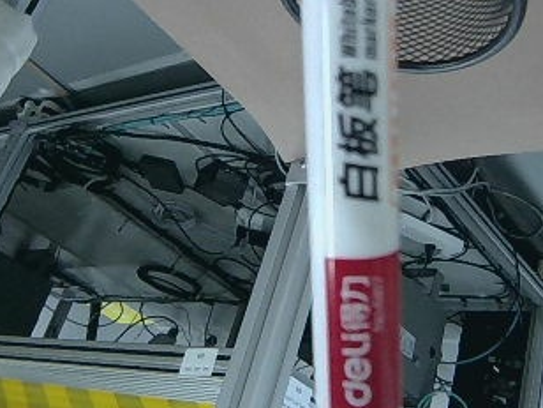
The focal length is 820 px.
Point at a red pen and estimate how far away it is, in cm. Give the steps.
Pixel: (346, 159)
Edges: (305, 147), (390, 146)
Apparent size = sqrt((390 - 305)^2 + (147 - 146)^2) = 85 px
True size: about 1.2 cm
Depth = focal length * true size / apparent size = 820 * 1.2 / 85 = 11.6 cm
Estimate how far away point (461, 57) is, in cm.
32.2
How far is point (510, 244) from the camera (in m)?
2.350
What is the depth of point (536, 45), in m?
0.447
